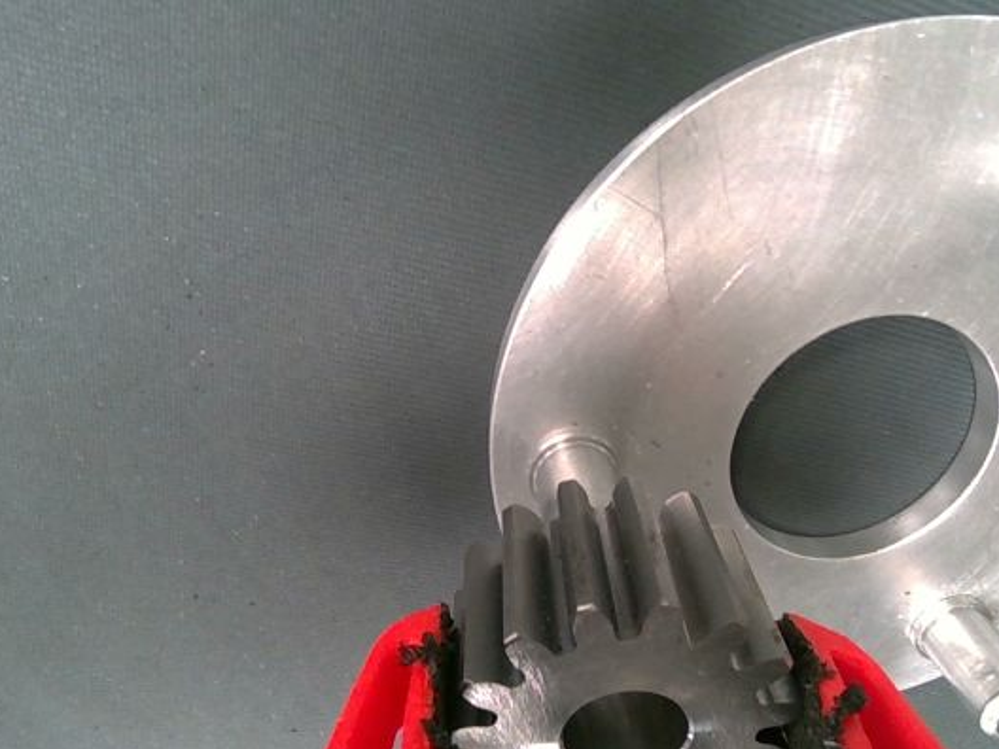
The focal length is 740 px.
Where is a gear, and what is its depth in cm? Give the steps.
Pixel: (627, 661)
Endpoints: (462, 659), (789, 659)
Apparent span = 789 - 462 = 327 px
True span ≈ 3.6 cm
Depth = focal length × true span / apparent span = 740 × 3.6 / 327 = 8.1 cm
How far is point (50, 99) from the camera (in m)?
0.104
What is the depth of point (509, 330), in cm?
12.3
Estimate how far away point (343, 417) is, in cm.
13.1
